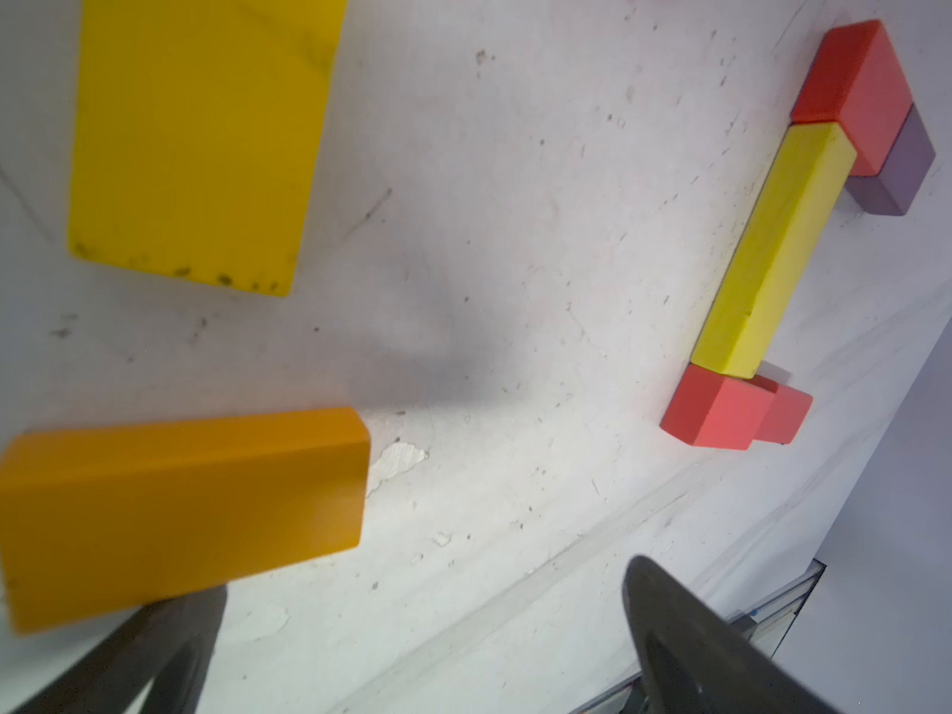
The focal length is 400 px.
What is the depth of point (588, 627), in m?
0.216
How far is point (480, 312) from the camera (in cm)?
10.9
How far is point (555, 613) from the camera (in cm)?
19.1
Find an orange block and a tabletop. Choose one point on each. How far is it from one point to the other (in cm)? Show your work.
Orange block: pixel (175, 513), depth ≈ 7.1 cm
Tabletop: pixel (485, 277), depth ≈ 10.6 cm
Difference across the image ≈ 7.5 cm
Depth difference = 10.6 - 7.1 = 3.5 cm
Total distance = √(difference across the image² + depth difference²) = √(7.5² + 3.5²) = 8.3 cm
